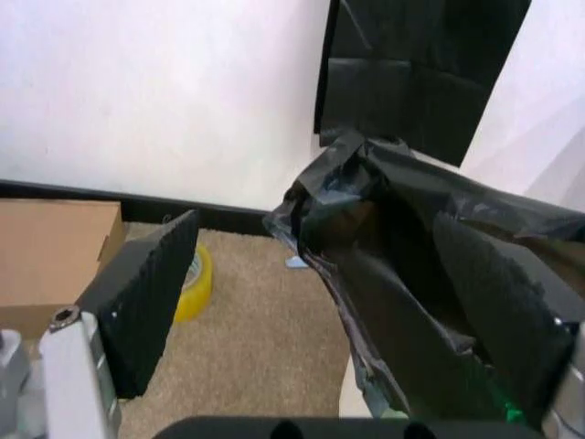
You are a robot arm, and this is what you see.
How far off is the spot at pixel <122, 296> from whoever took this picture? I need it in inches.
2.9
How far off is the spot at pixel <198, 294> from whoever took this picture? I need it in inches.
20.4
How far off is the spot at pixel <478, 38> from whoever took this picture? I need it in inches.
18.7
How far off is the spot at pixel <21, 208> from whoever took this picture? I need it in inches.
20.4
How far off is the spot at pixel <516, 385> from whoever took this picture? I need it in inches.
3.2
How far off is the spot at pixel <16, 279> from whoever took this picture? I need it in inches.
17.2
